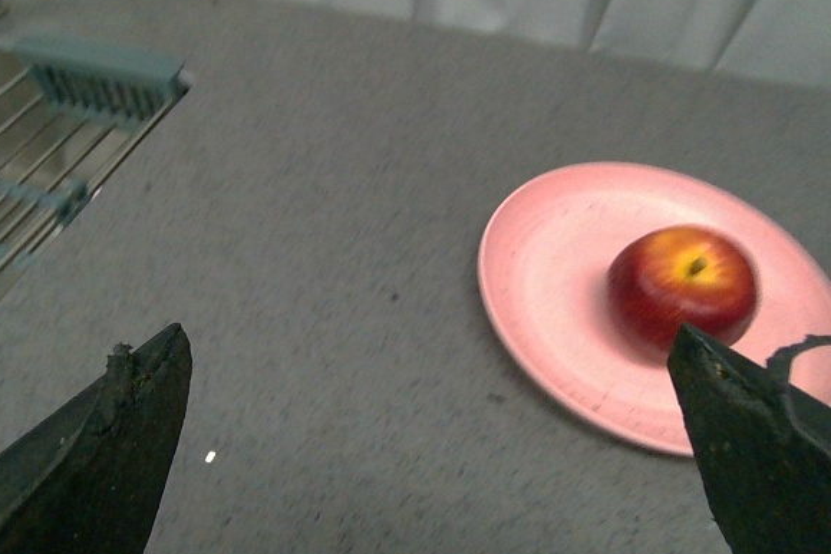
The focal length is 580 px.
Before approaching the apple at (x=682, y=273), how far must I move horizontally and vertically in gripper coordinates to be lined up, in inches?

right by 6 in, down by 4 in

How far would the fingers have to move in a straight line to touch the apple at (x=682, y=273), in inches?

11 in

